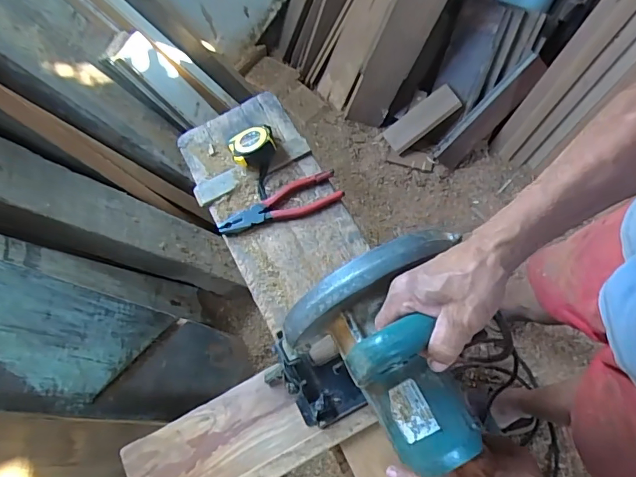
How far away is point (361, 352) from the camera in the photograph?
0.393 meters

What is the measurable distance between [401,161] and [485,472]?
987 millimetres

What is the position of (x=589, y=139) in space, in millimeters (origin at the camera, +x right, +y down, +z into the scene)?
(230, -84, 391)

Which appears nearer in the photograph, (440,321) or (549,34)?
(440,321)

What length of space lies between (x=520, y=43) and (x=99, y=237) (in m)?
1.129

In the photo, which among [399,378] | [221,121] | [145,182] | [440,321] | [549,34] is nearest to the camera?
[440,321]

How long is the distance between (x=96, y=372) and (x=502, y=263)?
1.988ft

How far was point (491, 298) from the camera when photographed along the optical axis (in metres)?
0.373

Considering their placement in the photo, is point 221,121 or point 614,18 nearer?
point 221,121

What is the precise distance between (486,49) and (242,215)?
91.4 cm

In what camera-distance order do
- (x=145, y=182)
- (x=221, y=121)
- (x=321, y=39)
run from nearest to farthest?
(x=221, y=121) < (x=145, y=182) < (x=321, y=39)

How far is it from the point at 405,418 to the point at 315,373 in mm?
160

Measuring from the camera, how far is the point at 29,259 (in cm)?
75.4

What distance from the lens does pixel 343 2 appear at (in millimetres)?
1294

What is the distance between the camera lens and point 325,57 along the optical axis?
4.576ft

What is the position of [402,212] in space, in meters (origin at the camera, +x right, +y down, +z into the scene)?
(0.242, -0.074, 1.316)

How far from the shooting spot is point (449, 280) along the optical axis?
0.378 meters

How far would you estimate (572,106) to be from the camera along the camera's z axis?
118.1 cm

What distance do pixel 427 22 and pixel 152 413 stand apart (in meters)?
1.078

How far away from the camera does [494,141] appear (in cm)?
133.9

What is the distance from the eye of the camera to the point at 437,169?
1340 mm

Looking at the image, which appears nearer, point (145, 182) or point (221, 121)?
point (221, 121)

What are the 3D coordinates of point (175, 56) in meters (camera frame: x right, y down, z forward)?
(-0.334, -0.427, 1.082)
